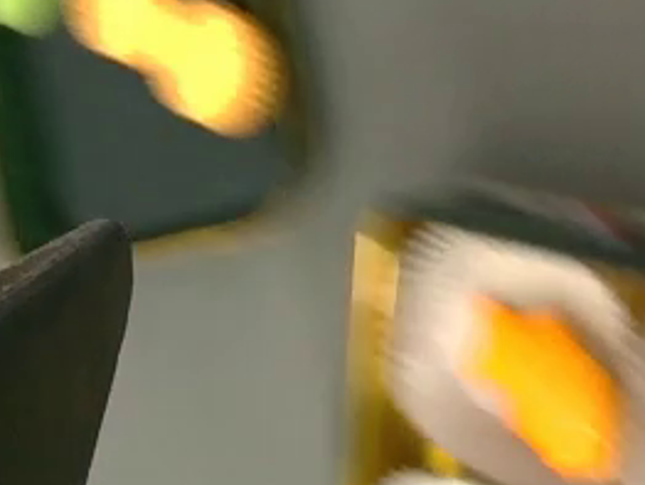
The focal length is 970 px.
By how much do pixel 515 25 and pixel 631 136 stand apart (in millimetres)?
51

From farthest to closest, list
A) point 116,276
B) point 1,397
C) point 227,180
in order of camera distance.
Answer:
point 227,180, point 116,276, point 1,397

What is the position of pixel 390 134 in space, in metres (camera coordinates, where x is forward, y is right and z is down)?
(0.335, 0.024, -0.038)

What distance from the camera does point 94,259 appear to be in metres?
0.14

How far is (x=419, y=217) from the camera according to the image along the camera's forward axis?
297 millimetres

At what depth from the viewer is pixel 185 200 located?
0.40 m

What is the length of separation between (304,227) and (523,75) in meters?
0.11

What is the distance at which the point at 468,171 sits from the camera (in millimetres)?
320

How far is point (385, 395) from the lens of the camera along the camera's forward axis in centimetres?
32.4

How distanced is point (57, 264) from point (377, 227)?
17.6 centimetres

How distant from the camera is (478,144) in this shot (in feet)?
1.03

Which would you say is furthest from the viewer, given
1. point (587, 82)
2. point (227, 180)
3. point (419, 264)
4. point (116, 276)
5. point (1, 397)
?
point (227, 180)

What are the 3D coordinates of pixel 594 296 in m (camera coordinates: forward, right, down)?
(0.289, 0.082, 0.016)

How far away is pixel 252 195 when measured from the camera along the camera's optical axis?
1.232 feet

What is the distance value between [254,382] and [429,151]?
12.6cm

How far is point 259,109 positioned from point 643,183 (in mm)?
147

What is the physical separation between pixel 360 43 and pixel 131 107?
0.12 metres

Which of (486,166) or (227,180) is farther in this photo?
(227,180)

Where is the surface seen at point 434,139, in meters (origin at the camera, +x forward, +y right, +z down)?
(0.325, 0.038, -0.035)

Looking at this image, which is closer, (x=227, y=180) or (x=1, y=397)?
(x=1, y=397)

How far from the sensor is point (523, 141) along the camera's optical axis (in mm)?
305

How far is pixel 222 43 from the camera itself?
35.2 centimetres
